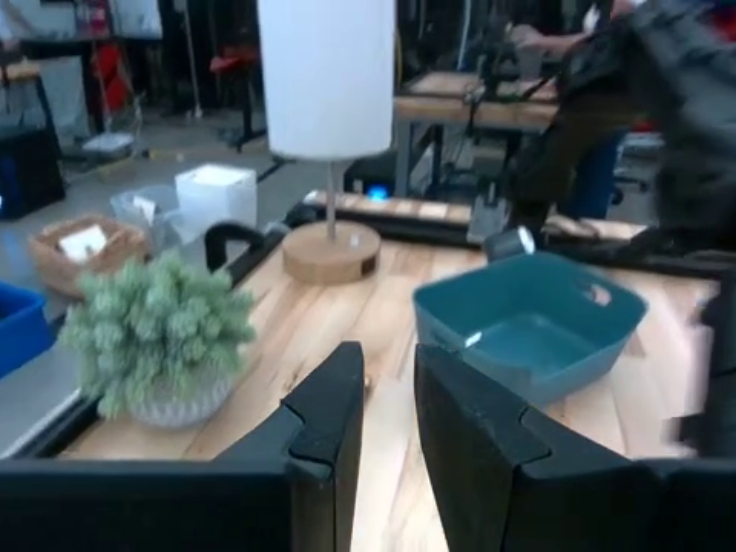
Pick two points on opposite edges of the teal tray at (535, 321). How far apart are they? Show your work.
Physical span ≈ 16.9 cm
Edge pixels: (454, 278), (613, 365)
Span in the image = √((613 − 454)² + (365 − 278)²) = 181 px
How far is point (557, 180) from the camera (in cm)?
63.2
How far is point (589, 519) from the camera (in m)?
0.042
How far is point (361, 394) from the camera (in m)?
0.083
